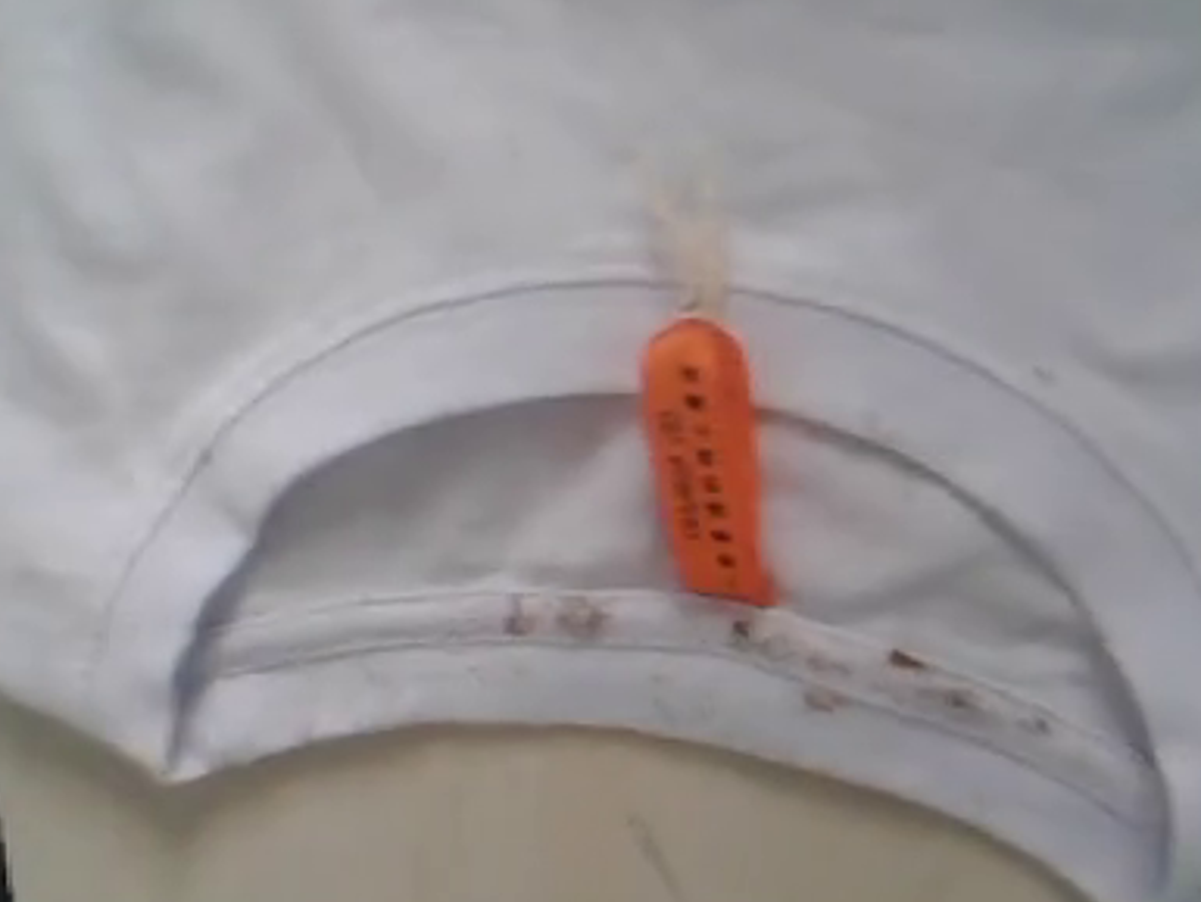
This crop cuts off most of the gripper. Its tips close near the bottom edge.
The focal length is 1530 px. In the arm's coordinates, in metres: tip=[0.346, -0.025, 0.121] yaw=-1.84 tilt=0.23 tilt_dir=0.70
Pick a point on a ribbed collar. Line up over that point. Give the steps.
Ribbed collar: pixel (662, 681)
Where the gripper would land: (761, 487)
Error right in the image ≈ -0.016 m
Error up in the image ≈ -0.037 m
Image right, in the arm's axes = (cos(yaw), sin(yaw)) = (cos(-1.84), sin(-1.84)) = (-0.266, -0.964)
Image up, in the arm's axes = (-sin(yaw), cos(yaw)) = (0.964, -0.266)
Move = error right × image right + error up × image up = -0.016 × (-0.266, -0.964) + (-0.037) × (0.964, -0.266) = (-0.031, 0.025) m
Target = tip + move = (0.346, -0.025) + (-0.031, 0.025) = (0.315, 0.000) m
Length of the move = √((-0.031)² + 0.025²) = 0.040 m
Lined up before moving (within 0.02 m)? 0.040 ≥ 0.02, so no
